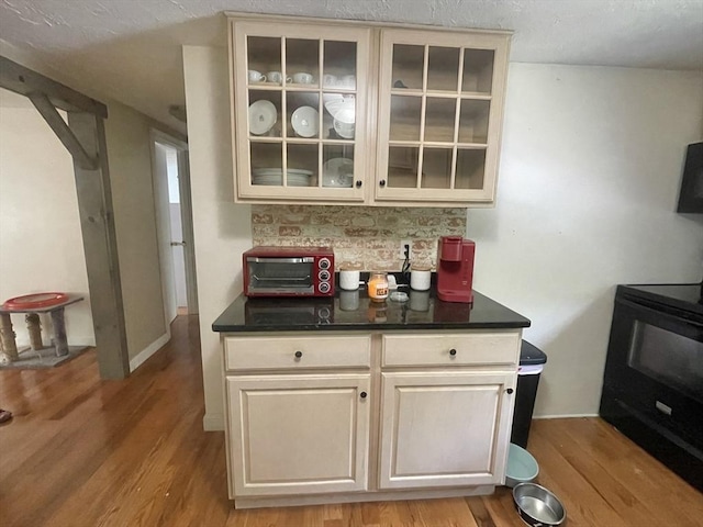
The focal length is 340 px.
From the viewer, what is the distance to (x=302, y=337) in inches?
52.6

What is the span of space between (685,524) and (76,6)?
3.25m

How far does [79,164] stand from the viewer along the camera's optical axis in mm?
2342

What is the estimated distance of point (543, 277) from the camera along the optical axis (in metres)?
2.05

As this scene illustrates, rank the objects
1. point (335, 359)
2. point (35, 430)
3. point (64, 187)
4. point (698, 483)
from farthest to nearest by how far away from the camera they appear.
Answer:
point (64, 187), point (35, 430), point (698, 483), point (335, 359)

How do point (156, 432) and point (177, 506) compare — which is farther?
point (156, 432)

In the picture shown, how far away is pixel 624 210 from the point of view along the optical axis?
200 centimetres

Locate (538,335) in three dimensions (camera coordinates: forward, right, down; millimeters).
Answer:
(2102, 1147, 441)

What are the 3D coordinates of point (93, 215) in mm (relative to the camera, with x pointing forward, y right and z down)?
(2416, -1814, -336)

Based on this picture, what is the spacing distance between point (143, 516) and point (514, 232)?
2.29 m

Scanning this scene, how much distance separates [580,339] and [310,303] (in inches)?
67.9

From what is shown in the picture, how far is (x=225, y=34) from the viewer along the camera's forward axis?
1580 millimetres

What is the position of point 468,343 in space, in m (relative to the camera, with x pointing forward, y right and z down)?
(1.39, 0.48, 0.32)

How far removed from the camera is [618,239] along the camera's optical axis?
2.03 m

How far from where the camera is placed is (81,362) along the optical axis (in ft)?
9.39

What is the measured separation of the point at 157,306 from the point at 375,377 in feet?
8.70

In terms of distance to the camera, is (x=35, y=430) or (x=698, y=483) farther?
(x=35, y=430)

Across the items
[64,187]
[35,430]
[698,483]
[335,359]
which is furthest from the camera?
[64,187]

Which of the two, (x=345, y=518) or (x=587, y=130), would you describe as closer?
(x=345, y=518)

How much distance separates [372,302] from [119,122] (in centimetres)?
250

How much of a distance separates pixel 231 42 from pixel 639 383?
2699 millimetres

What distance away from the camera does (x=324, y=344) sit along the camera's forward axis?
4.42ft

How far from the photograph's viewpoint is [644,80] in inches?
74.8
